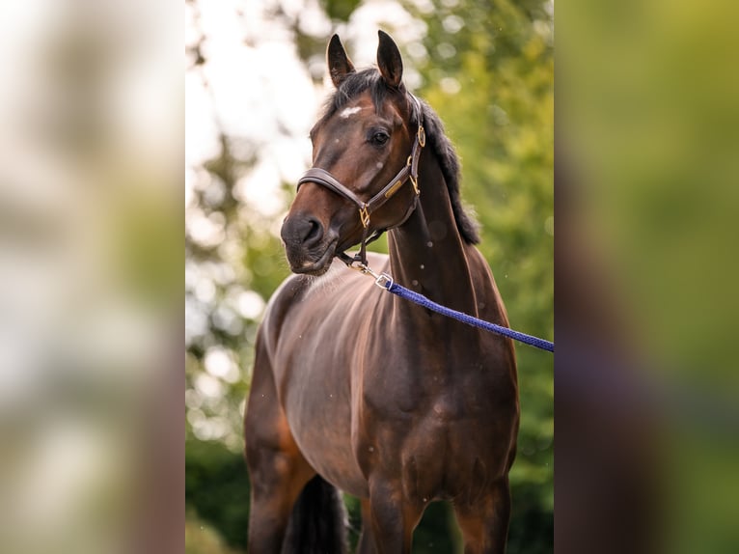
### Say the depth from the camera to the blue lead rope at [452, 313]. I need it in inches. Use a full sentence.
The blue lead rope at [452, 313] has a depth from the camera of 130.7 inches.

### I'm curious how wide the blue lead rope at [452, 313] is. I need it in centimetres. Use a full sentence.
The estimated width of the blue lead rope at [452, 313] is 1.8 centimetres.

